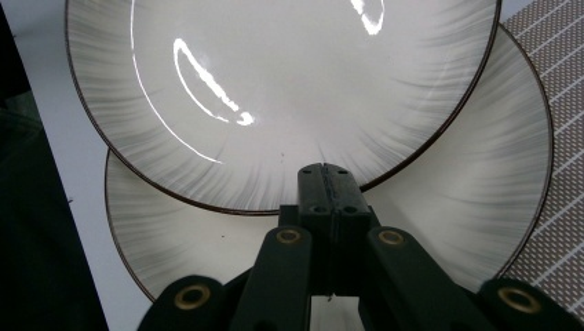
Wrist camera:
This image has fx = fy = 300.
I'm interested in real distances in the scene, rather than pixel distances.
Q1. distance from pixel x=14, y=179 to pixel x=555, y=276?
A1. 0.350 metres.

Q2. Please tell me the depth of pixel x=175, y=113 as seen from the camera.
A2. 0.166 metres.

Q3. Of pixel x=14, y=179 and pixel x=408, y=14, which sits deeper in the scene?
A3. Pixel x=14, y=179.

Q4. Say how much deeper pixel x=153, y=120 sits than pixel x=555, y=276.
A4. 0.043 metres.

